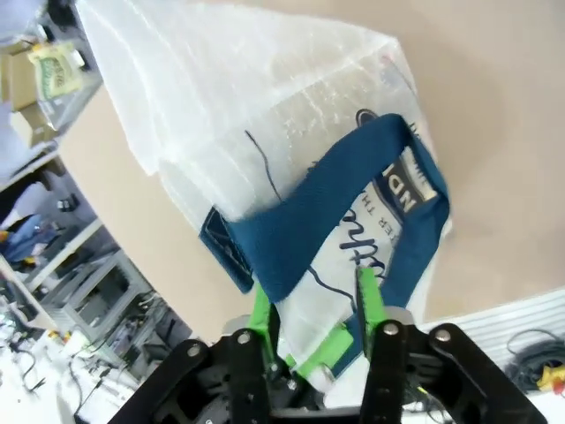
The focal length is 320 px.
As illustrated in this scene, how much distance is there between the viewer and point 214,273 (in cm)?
54.3

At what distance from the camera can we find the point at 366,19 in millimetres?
284

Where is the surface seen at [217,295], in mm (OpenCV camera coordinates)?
(-129, 143, 571)

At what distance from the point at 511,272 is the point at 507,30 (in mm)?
314

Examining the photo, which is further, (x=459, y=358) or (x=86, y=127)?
(x=86, y=127)

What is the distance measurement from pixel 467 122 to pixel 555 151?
0.124 meters

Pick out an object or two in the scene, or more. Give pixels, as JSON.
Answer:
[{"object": "navy strap handle", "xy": [327, 203]}]

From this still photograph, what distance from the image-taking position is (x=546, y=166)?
0.289 metres

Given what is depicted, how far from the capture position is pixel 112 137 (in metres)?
0.472

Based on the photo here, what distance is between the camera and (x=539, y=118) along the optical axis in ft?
0.880

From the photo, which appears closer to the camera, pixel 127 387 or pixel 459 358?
pixel 459 358

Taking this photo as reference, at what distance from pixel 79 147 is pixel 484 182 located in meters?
0.659

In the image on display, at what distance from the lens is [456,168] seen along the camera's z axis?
0.333 meters

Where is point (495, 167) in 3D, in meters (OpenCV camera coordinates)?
(0.243, -0.059, 0.316)

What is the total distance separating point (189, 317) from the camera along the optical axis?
64.5 centimetres

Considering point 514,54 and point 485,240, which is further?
point 485,240

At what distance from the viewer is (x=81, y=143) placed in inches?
19.81

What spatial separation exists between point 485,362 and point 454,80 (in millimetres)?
307
